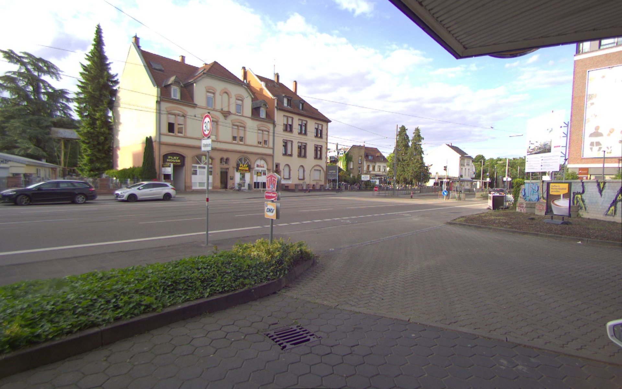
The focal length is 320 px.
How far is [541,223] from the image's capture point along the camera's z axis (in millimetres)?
11146

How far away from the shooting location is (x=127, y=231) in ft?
33.6

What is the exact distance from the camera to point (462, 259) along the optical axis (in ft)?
23.0

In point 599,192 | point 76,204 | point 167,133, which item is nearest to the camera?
point 599,192

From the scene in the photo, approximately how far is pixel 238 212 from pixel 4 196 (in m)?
14.5

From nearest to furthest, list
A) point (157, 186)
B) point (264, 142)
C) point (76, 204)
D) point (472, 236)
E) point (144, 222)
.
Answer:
point (472, 236)
point (144, 222)
point (76, 204)
point (157, 186)
point (264, 142)

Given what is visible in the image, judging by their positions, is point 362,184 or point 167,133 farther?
point 362,184

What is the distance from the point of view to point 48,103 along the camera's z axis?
64.1 metres

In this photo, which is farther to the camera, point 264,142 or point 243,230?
point 264,142

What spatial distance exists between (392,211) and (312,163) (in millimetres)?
32996

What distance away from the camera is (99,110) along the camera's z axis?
126ft

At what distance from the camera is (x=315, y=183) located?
4907cm

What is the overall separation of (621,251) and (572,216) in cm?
891

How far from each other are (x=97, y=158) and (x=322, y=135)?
3182 cm

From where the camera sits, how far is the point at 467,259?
6.95m

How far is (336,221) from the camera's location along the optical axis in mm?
14226

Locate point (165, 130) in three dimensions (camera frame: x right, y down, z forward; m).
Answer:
(-15.35, -6.67, 33.14)

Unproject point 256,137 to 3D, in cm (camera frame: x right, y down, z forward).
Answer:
(-758, -758, 4242)

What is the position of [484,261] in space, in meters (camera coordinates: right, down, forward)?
(3.62, 1.31, 6.73)

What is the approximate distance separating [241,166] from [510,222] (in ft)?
110

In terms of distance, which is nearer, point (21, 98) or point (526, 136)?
point (526, 136)

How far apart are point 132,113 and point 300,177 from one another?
2360 cm

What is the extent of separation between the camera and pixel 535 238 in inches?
365
